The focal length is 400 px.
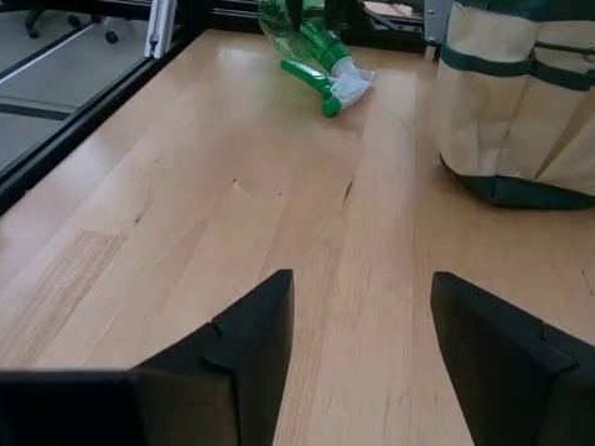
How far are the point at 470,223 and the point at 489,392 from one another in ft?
0.75

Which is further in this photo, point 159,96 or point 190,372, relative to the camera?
point 159,96

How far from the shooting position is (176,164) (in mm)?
331

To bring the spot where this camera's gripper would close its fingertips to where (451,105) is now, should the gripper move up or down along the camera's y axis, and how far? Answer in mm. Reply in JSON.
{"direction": "up", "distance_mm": 98}

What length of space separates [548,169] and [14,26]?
133.00 inches

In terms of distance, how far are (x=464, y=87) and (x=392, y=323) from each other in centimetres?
15.9

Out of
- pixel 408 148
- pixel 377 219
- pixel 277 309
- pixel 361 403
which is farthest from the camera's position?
pixel 408 148

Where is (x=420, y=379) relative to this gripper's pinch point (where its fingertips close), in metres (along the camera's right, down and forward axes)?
(0.044, 0.062, 0.093)

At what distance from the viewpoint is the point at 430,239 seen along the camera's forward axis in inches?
10.63

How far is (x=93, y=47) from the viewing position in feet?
8.22

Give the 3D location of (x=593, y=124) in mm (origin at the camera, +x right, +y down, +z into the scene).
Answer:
(188, -63, 239)

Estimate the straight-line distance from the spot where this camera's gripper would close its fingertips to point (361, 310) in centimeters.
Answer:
12.9

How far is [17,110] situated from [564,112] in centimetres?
231.6

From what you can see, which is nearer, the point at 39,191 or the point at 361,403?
the point at 361,403

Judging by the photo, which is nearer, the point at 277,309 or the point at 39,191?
the point at 277,309

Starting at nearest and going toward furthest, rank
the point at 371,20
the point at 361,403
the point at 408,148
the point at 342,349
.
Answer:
1. the point at 361,403
2. the point at 342,349
3. the point at 408,148
4. the point at 371,20

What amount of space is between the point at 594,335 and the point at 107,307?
278mm

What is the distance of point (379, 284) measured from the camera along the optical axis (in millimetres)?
244

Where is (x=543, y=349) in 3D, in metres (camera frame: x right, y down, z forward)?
(0.039, 0.020, 0.061)

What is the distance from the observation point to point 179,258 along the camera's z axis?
260mm

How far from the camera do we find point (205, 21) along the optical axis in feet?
1.77

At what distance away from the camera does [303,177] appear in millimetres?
318

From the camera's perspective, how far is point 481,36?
240mm

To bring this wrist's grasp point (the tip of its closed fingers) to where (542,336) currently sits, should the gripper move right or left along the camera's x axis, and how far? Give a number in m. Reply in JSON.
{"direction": "right", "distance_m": 0.022}

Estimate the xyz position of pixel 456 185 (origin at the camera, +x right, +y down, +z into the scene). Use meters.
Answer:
(0.128, -0.030, 0.312)

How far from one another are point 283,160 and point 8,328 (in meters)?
0.21

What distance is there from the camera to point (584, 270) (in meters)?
0.25
